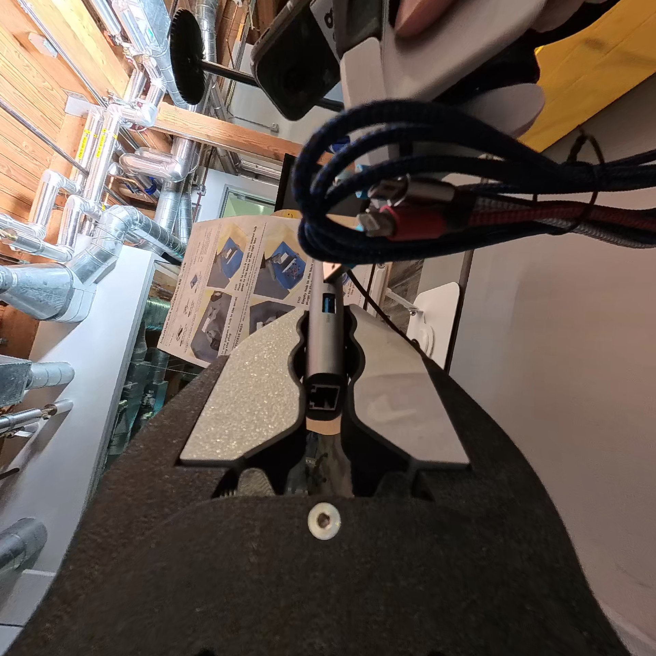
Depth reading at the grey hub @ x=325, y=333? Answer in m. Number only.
0.100

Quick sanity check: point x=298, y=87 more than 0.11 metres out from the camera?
Yes.

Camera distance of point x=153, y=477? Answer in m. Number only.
0.059

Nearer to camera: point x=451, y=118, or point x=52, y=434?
point x=451, y=118

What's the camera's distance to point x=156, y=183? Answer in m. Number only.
3.305

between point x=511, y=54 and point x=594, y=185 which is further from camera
point x=511, y=54

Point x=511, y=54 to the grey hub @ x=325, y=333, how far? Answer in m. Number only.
0.131

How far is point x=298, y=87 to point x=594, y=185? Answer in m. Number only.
0.180

